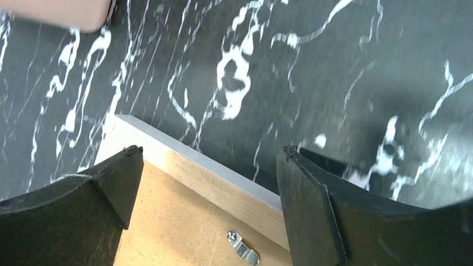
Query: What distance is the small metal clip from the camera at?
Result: 6 in
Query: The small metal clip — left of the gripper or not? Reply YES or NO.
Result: NO
